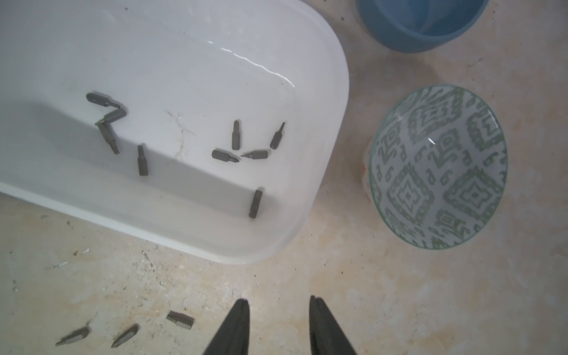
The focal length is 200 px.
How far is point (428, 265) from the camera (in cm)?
21.9
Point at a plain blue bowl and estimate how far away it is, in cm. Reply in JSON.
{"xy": [411, 17], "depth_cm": 19.8}
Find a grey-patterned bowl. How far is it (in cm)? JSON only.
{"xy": [436, 166], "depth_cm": 19.6}
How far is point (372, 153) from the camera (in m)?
0.146
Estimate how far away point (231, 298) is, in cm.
19.5
